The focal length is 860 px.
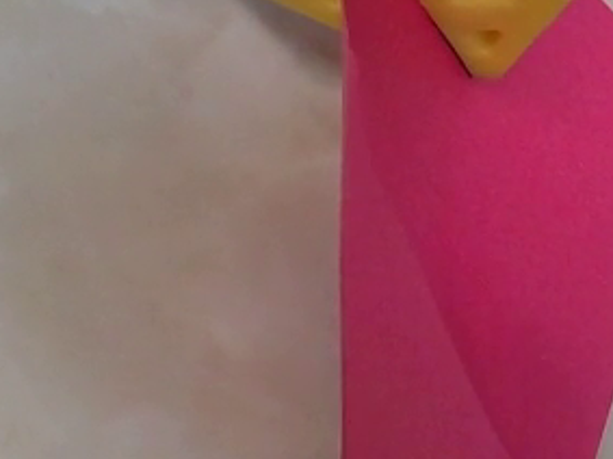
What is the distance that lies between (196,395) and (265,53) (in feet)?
0.211

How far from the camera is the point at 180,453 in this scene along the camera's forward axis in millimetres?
128

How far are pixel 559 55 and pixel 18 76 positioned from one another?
9.5 centimetres

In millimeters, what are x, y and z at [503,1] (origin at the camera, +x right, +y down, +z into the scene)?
(25, -29, 104)

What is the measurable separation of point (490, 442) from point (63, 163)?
0.264 feet

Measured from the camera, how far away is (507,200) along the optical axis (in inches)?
5.47

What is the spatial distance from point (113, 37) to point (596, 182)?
91mm

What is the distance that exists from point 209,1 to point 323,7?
0.165 feet

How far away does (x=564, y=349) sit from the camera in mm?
141

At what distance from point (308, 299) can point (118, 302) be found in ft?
0.099

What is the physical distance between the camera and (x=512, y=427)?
0.132 m

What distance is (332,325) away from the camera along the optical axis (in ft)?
0.465

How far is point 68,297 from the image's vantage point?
13.4 centimetres

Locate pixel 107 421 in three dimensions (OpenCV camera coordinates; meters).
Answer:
(-0.029, 0.028, 0.128)

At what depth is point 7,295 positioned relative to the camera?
13.2 cm

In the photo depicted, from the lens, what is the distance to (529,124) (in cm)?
14.6

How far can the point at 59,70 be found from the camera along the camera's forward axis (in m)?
0.148

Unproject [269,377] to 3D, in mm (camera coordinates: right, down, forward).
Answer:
(-6, 23, 135)
